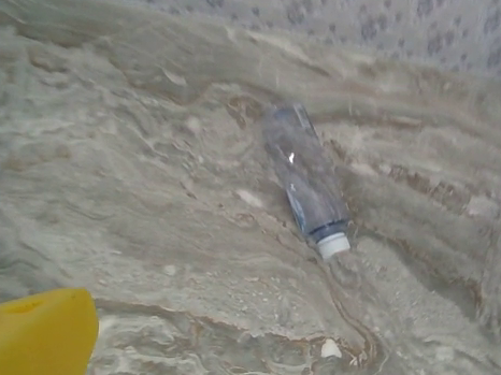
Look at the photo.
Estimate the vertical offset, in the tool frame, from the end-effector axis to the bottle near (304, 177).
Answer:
0.155 meters down
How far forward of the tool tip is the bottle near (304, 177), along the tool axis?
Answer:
0.345 meters
